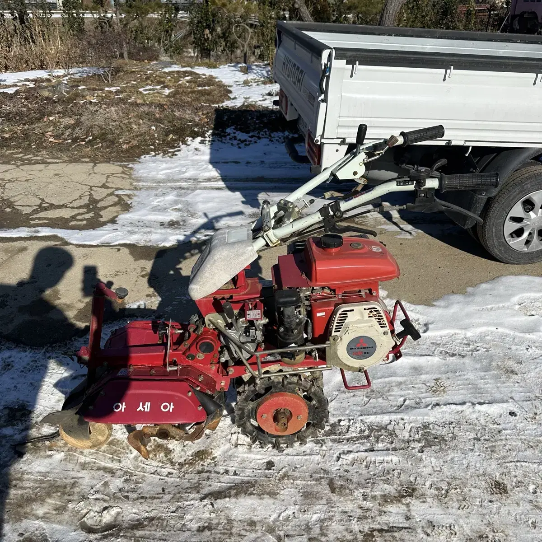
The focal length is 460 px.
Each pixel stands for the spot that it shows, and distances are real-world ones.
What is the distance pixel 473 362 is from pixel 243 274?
196 centimetres

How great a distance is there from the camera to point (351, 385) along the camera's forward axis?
3.39 metres

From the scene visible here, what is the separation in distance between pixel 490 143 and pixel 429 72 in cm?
89

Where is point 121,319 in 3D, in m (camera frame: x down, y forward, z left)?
(0.43, 4.07, 1.31)

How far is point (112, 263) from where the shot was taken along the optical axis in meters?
4.80

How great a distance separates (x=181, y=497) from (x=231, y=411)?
0.67m

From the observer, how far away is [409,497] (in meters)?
2.69

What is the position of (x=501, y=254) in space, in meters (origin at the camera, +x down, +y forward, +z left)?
(-0.16, 4.68, -2.33)

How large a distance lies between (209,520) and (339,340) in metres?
1.25

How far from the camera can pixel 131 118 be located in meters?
8.62

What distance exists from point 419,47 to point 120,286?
448 cm

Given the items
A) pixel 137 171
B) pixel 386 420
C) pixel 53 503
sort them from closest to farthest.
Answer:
pixel 53 503 → pixel 386 420 → pixel 137 171

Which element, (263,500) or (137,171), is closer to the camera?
(263,500)

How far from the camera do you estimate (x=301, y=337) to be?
282 cm

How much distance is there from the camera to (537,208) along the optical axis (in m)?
4.52

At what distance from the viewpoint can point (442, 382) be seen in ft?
11.3

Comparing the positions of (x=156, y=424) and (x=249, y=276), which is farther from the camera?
(x=249, y=276)

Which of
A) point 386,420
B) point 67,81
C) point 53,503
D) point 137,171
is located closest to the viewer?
point 53,503

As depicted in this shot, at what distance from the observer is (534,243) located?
4.63m

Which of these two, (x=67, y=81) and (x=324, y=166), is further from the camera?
(x=67, y=81)

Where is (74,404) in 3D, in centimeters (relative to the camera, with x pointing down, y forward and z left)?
(84, 293, 124)

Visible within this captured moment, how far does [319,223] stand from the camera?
2939 mm

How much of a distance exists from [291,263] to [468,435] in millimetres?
1624
